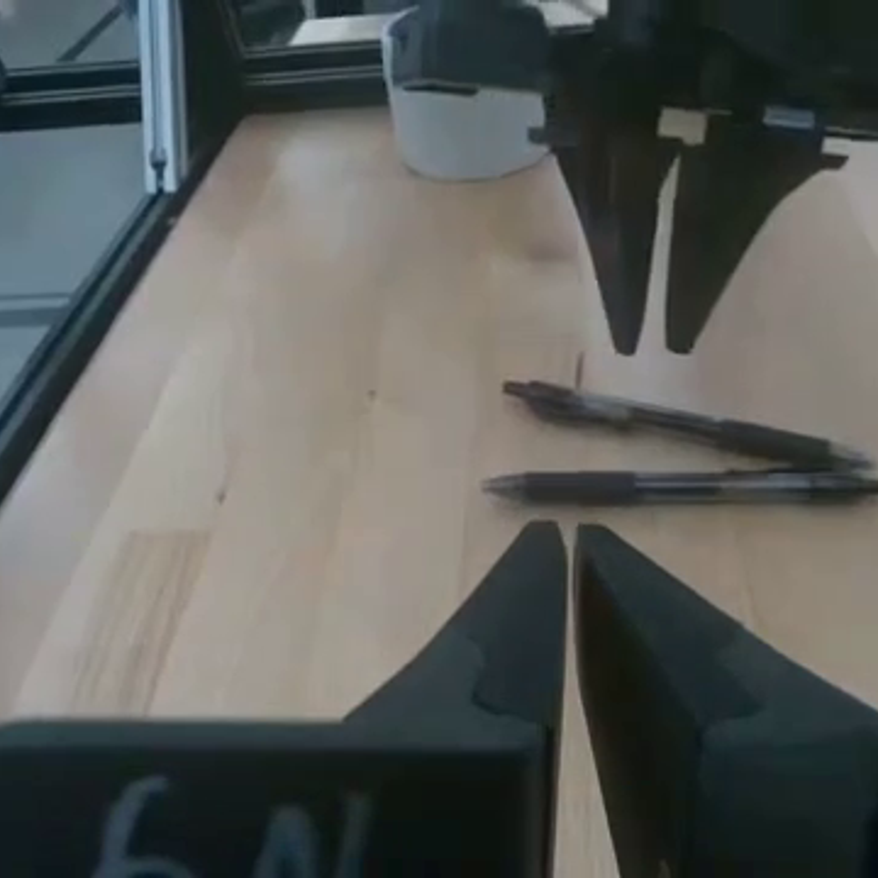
what depth is the black pen located at 747,486 at
Spell it out.
Twenty-eight centimetres.
The black pen located at 747,486, left of the hand or right of it?
Right.
